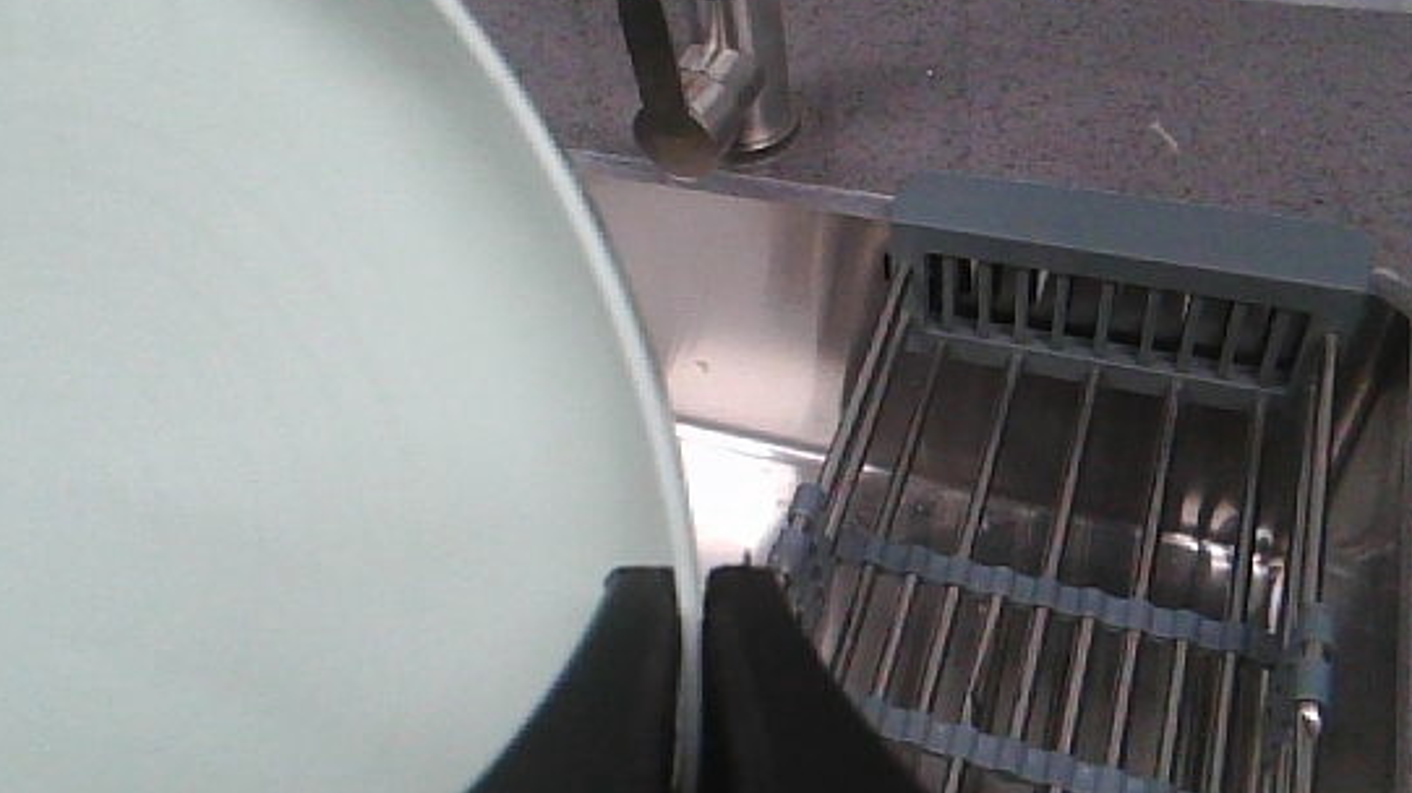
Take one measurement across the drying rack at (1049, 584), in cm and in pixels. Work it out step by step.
Actual size ≈ 18.5 cm
Edges: (774, 556), (1329, 613)
Size in pixels = √((1329 − 774)² + (613 − 556)²) = 558 px
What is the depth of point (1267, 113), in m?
0.58
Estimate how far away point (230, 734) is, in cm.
15.3
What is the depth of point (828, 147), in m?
0.61
